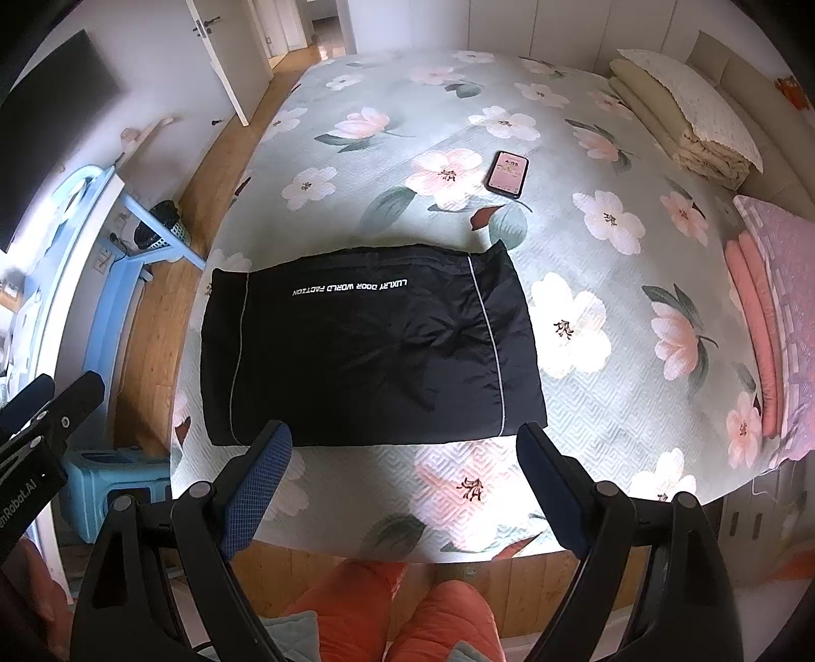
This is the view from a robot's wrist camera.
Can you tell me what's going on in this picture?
A black piece of fabric with white lettering lies flat on a flower-patterned bed in a bedroom, with a pair of dark grippers reaching in from the bottom edge.
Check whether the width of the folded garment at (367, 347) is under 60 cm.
Yes.
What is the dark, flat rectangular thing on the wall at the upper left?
It looks like a television screen.
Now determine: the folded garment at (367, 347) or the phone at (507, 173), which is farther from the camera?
The phone.
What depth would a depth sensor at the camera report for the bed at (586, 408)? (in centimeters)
Around 46.8 cm.
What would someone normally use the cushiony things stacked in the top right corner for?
Pillows like those are for resting your head on while sleeping.
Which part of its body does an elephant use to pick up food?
Its trunk
